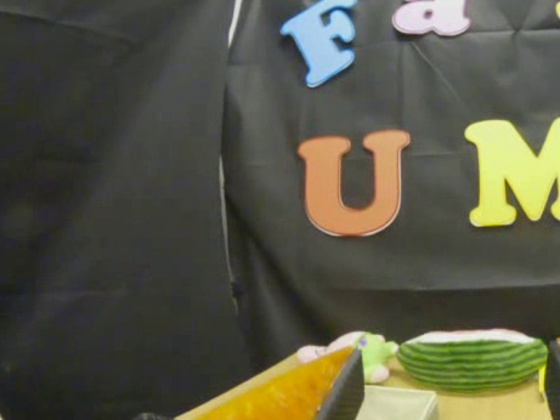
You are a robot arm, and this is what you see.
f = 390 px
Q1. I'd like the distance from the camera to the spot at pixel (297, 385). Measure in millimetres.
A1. 125

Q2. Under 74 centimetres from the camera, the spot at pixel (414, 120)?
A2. No

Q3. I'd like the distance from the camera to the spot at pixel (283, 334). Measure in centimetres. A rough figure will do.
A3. 113

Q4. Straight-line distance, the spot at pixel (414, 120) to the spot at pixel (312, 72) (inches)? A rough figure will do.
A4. 14

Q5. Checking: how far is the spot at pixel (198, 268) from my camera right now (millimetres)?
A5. 1103

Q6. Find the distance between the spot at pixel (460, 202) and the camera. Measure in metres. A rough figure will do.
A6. 0.87

